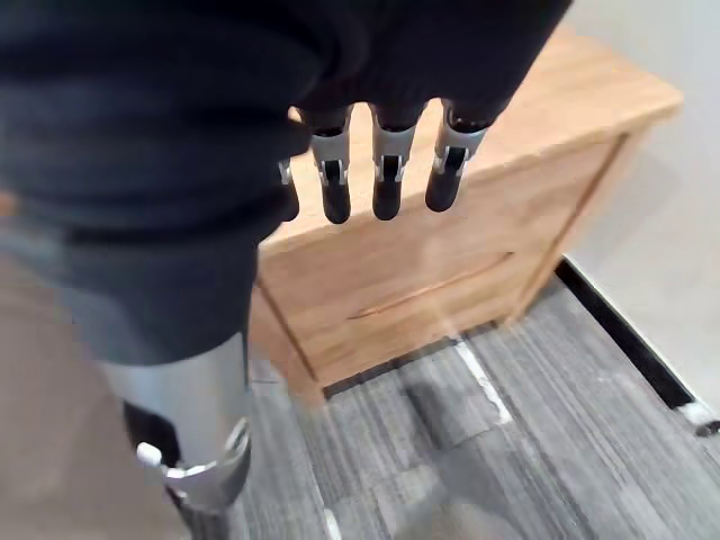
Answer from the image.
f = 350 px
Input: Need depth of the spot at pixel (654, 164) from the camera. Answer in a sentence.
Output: The spot at pixel (654, 164) sits 490 mm from the camera.
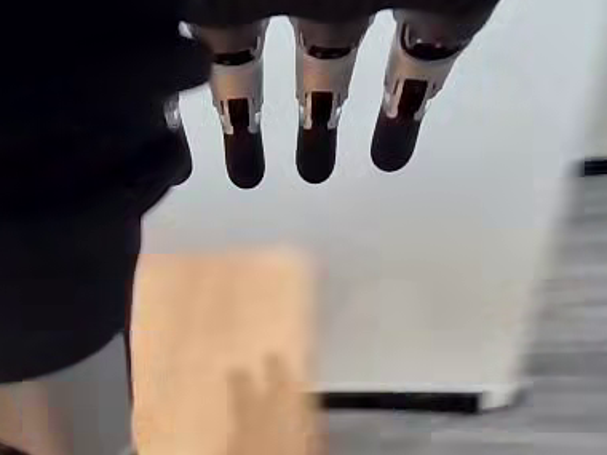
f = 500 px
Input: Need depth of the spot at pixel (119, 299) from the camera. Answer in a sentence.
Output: The spot at pixel (119, 299) sits 69 mm from the camera.
